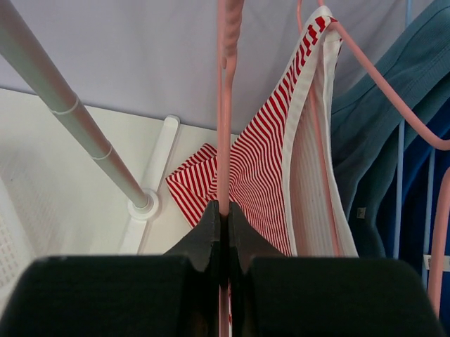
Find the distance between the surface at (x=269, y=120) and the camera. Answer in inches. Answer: Close to 11.9 in.
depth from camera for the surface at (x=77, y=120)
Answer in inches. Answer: It's roughly 8.2 in from the lens.
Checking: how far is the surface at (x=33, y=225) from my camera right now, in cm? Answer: 48.4 cm, roughly.
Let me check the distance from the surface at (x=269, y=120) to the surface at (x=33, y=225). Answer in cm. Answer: ~45.7 cm
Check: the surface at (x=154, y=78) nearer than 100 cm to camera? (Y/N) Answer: Y
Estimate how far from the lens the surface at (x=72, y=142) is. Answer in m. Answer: I'd estimate 0.545 m.
